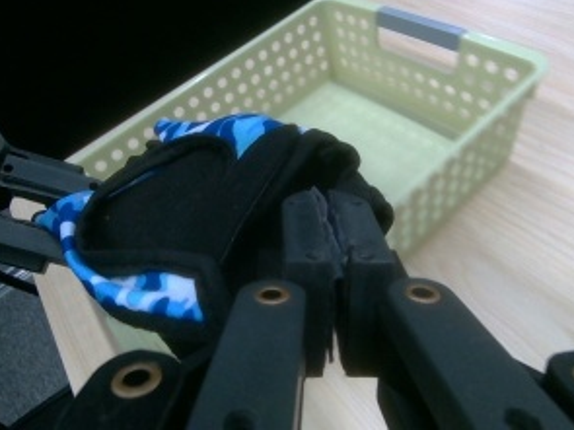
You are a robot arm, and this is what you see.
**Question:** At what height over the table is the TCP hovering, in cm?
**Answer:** 17.4 cm.

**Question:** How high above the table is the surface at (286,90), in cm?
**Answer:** 2.2 cm.

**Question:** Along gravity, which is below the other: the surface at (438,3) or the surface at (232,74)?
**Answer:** The surface at (438,3).

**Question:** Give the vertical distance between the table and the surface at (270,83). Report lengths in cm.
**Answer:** 3.7 cm.

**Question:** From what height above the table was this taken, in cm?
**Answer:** 26.4 cm.

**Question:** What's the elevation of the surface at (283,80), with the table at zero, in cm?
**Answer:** 3.3 cm.

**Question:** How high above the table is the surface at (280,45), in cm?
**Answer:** 6.6 cm.

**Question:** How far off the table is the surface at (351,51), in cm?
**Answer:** 3.7 cm.

